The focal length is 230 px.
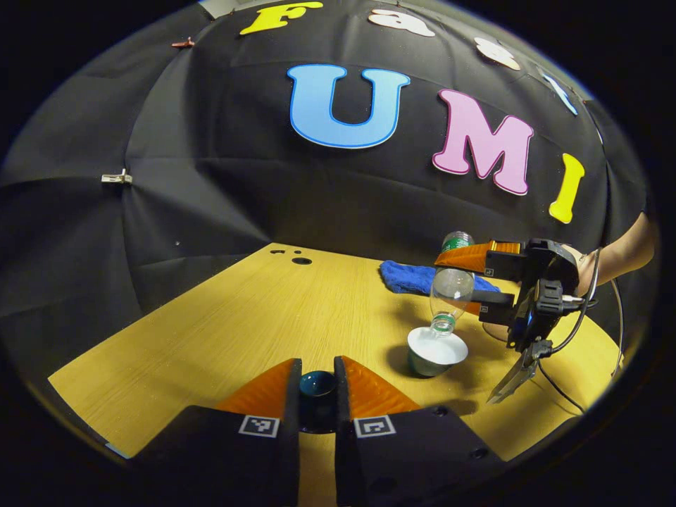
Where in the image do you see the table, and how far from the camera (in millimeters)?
(228,324), 269 millimeters

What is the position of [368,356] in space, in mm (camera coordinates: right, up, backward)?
(42, -147, -257)

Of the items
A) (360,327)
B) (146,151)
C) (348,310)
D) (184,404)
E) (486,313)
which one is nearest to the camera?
(184,404)

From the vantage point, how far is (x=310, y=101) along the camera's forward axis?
1.563 ft

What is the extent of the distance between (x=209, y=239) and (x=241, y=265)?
0.224 m

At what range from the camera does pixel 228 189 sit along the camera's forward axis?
24.06 inches

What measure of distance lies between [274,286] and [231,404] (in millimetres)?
363

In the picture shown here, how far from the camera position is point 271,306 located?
1.130ft

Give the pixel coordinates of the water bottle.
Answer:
(451, 289)

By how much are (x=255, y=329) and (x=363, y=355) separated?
0.147m

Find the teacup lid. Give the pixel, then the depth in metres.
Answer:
(317, 384), 0.107 metres

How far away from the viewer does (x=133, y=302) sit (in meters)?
0.445

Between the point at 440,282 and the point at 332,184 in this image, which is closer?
the point at 440,282

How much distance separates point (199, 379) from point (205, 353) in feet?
0.149

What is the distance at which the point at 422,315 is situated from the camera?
1.266 ft

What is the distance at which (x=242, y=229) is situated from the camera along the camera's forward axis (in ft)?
2.195

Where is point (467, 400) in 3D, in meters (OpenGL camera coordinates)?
(0.158, -0.187, -0.173)

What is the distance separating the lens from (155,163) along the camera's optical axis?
454 millimetres

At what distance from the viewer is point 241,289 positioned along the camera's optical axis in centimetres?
38.6

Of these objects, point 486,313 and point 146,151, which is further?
point 146,151
